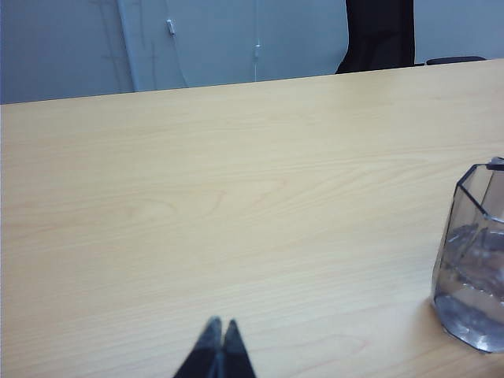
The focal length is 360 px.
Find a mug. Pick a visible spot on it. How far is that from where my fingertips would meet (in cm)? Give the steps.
Where the fingertips would meet: at (223, 333), depth ≈ 9.5 cm
Mug: at (472, 276), depth ≈ 21.4 cm
Ahead = object depth - fingertip depth = 21.4 - 9.5 = 11.9 cm
Right of the fingertips ≈ 13.7 cm
Down from the fingertips ≈ 1.3 cm
Distance = √(ahead² + right² + down²) = √(11.9² + 13.7² + 1.3²) = 18.2 cm
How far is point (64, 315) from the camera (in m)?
0.262
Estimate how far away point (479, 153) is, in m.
0.459
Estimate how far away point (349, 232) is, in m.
0.334
